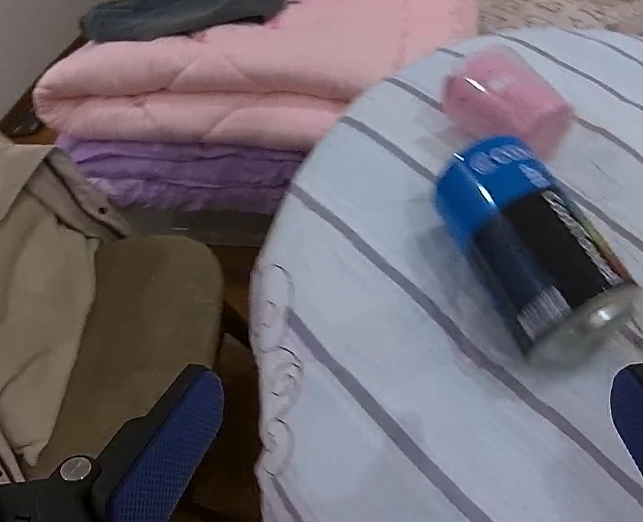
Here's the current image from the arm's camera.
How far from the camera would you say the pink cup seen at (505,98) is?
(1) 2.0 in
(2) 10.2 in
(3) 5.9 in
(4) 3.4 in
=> 2
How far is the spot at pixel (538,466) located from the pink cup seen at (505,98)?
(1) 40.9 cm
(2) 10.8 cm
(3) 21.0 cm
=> 3
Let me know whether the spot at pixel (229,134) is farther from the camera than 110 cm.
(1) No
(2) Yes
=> 1
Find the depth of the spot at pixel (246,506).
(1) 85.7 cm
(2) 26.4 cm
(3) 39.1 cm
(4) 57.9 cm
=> 1
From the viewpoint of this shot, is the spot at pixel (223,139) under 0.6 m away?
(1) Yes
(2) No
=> 2
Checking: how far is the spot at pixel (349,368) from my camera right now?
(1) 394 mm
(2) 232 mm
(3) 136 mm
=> 2
